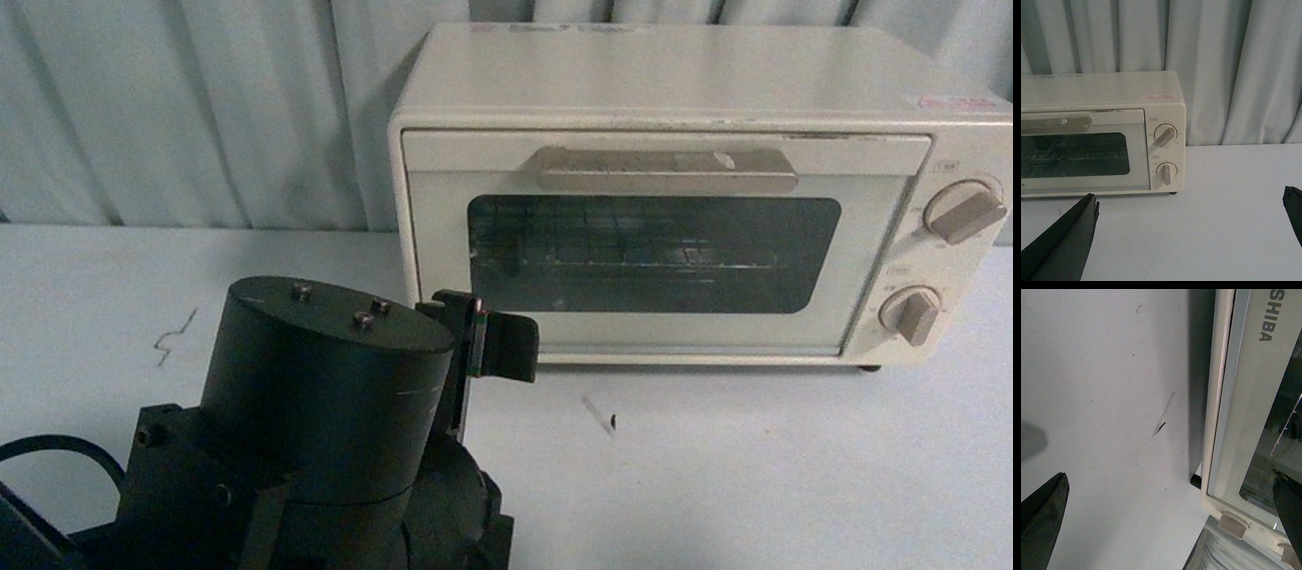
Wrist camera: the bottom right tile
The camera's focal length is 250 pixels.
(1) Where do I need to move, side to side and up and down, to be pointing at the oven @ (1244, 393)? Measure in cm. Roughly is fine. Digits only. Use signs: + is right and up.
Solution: [6, 0]
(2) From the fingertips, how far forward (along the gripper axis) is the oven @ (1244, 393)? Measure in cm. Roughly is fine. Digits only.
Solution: 8
